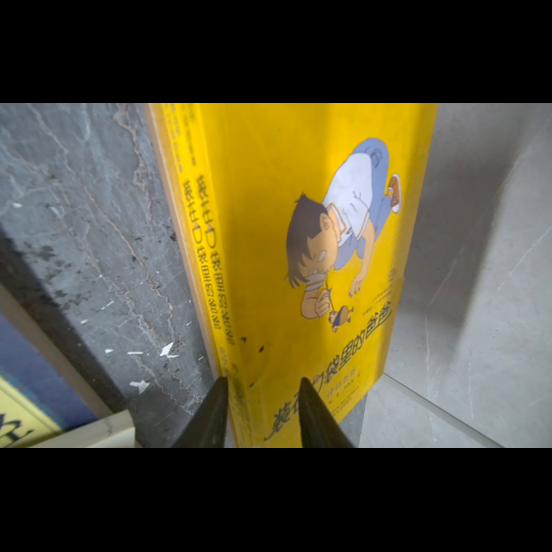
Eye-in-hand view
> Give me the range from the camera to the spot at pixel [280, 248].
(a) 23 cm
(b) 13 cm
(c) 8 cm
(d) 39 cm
(c) 8 cm
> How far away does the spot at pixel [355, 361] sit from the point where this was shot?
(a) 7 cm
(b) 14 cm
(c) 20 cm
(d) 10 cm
(b) 14 cm
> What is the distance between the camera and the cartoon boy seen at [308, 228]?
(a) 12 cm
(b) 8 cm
(b) 8 cm
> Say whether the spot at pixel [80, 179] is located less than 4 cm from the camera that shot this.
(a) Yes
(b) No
(b) No
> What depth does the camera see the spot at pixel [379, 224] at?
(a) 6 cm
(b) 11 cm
(b) 11 cm
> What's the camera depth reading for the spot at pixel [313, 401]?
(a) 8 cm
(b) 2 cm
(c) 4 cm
(a) 8 cm
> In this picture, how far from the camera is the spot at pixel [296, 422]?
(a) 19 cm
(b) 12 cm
(b) 12 cm
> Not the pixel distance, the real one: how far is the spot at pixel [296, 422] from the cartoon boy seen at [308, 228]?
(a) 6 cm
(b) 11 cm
(b) 11 cm
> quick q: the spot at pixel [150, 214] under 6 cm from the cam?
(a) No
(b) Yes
(a) No
